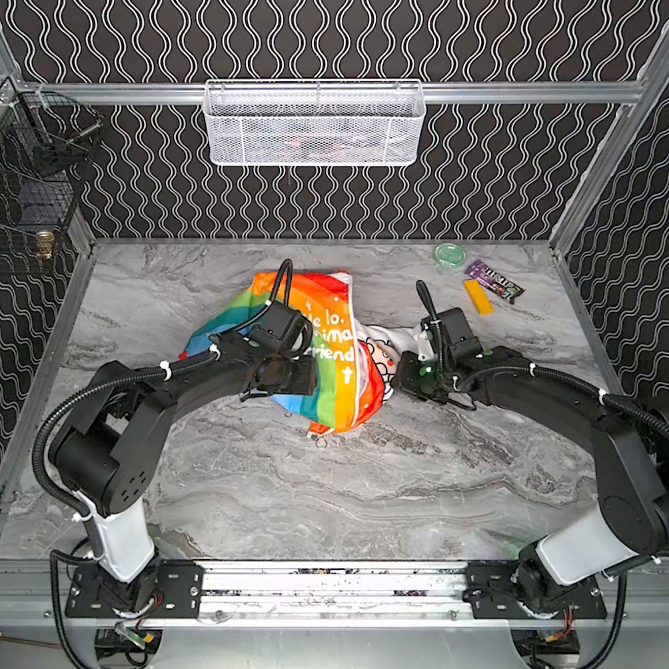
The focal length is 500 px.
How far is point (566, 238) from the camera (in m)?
1.216
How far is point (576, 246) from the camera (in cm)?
121.9
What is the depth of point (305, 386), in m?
0.829
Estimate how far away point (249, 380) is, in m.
0.662
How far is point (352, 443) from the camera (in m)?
0.908
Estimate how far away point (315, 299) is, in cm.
97.8
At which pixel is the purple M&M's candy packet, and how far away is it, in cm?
(490, 278), 113.4 cm
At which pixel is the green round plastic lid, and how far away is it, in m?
(448, 253), 1.182 m
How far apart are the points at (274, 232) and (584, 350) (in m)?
0.740
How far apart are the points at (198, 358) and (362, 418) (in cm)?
42.7
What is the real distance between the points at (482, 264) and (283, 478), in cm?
67.3
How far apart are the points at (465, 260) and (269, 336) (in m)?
0.632
